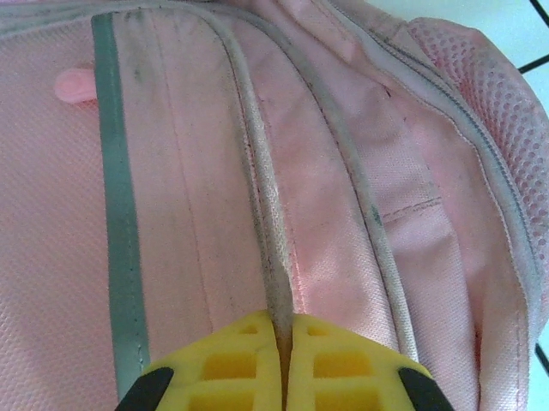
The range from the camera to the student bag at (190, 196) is 4.2 in.
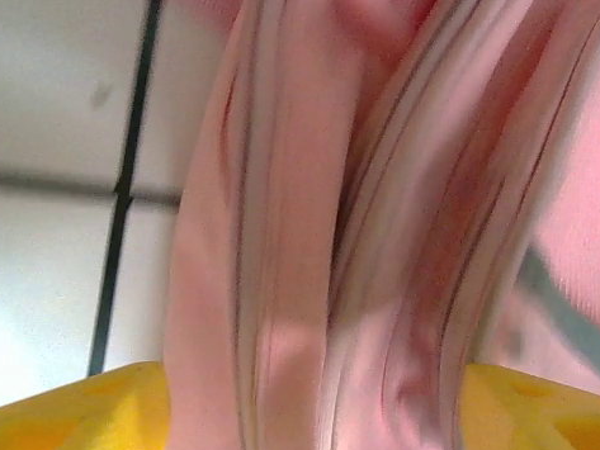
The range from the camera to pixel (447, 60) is 4.9 in.
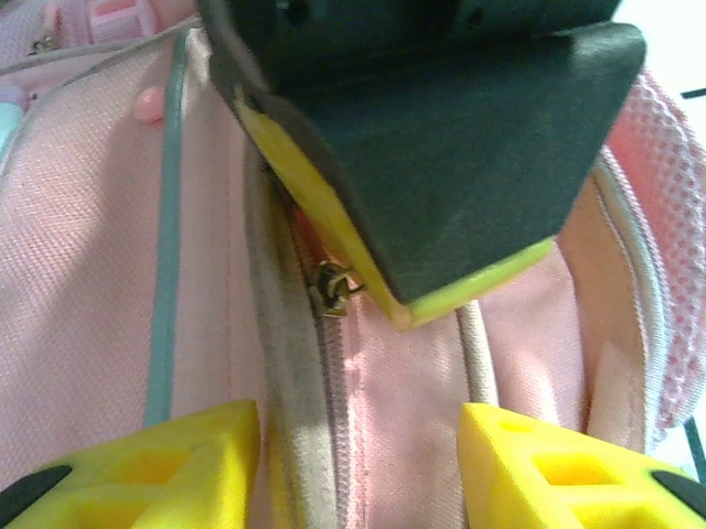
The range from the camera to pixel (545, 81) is 2.4 in.
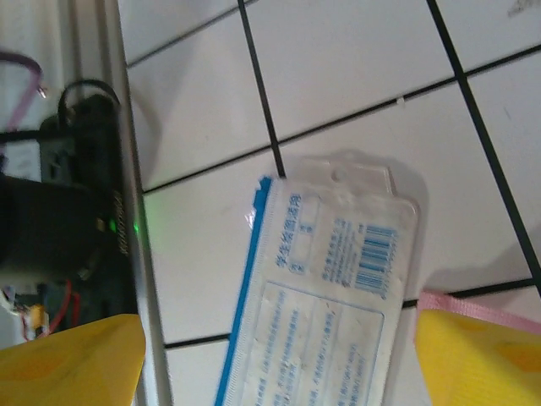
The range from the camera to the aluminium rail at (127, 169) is 9.2 in.
